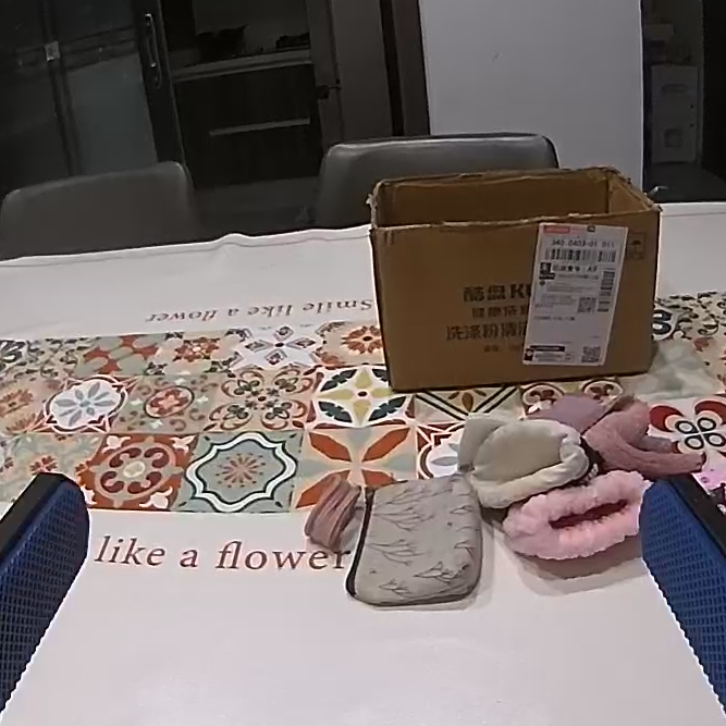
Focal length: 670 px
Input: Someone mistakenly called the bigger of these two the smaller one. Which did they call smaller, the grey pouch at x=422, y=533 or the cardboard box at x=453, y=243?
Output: The cardboard box
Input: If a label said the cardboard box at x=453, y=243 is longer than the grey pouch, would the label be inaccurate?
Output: No
